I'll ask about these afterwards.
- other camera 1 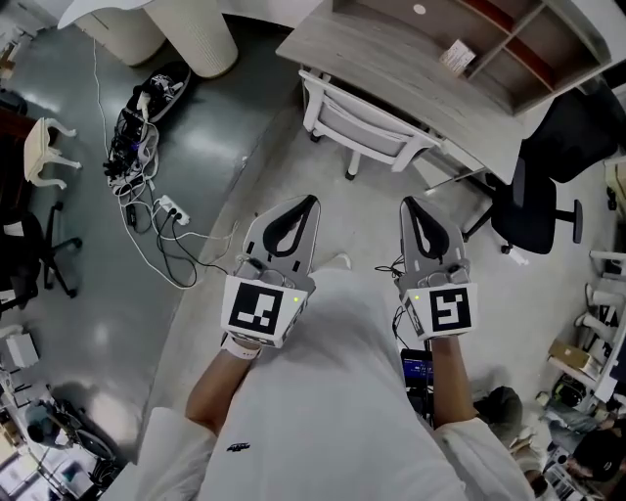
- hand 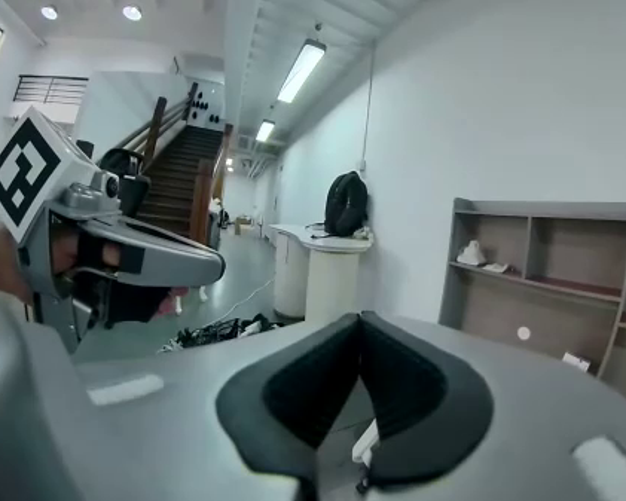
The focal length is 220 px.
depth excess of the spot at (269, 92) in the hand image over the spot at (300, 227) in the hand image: 0.95 m
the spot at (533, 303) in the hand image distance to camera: 0.59 m
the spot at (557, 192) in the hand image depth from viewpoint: 0.48 m
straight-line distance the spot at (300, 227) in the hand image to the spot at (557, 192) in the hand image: 1.73 m
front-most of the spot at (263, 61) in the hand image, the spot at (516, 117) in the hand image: The spot at (516, 117) in the hand image
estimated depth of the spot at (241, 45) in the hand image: 1.62 m
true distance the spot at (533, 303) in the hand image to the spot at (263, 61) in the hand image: 3.22 m
